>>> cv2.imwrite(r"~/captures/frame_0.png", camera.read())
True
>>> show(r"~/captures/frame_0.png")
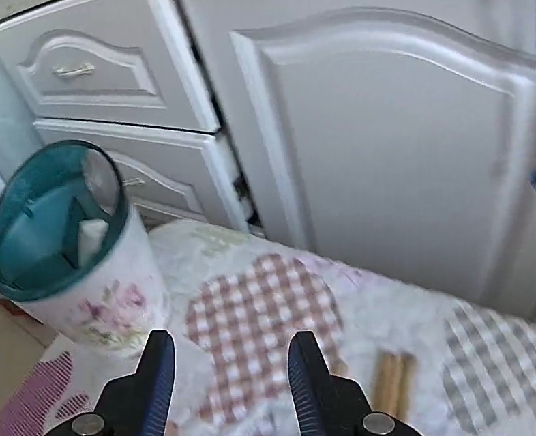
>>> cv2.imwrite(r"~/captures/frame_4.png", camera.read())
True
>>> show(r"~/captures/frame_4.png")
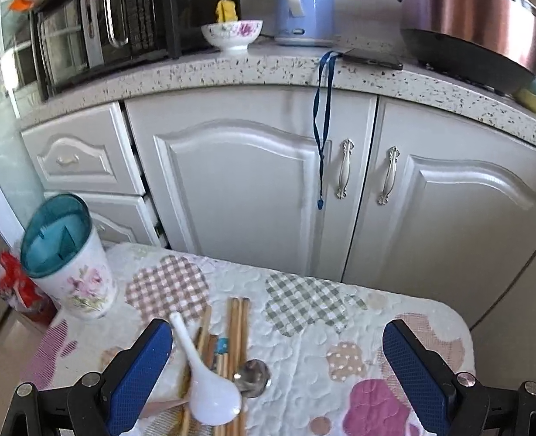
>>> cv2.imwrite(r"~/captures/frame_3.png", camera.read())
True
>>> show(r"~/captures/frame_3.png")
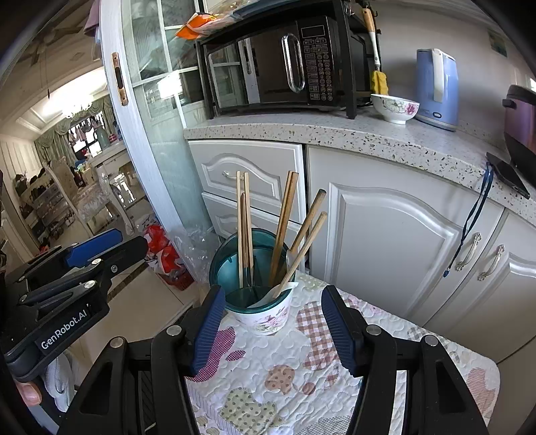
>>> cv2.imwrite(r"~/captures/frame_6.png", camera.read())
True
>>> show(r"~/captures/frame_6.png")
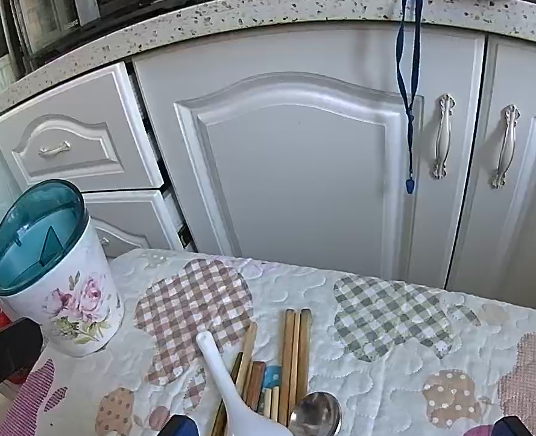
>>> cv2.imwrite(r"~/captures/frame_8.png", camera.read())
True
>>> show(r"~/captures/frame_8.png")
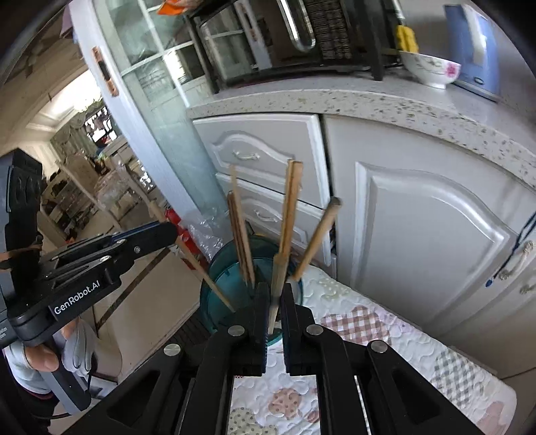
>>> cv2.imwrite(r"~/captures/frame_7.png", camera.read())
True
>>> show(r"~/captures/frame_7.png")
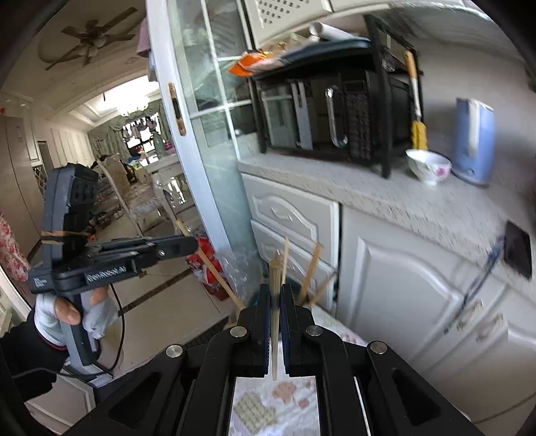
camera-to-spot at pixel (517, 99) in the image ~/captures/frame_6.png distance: 32.0 cm
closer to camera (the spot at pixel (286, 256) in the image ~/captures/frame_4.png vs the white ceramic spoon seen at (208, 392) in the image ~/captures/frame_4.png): the white ceramic spoon seen at (208, 392) in the image ~/captures/frame_4.png
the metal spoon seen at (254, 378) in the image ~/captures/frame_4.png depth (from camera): 22.3 cm
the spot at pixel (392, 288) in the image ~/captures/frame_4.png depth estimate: 56.3 cm
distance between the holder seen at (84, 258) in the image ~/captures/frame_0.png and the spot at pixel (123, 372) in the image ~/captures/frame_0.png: 11.8 cm
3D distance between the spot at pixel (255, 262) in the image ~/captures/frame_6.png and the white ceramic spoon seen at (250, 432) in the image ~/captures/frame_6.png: 19.0 cm
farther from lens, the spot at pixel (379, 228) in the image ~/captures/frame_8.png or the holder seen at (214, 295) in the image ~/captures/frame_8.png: the spot at pixel (379, 228) in the image ~/captures/frame_8.png
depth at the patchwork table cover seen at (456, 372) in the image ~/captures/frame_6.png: 24.0 cm
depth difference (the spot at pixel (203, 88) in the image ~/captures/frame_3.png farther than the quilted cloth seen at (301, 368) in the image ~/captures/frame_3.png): 29.7 cm
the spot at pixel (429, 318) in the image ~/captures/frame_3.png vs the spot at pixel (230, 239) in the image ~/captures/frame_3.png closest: the spot at pixel (230, 239) in the image ~/captures/frame_3.png
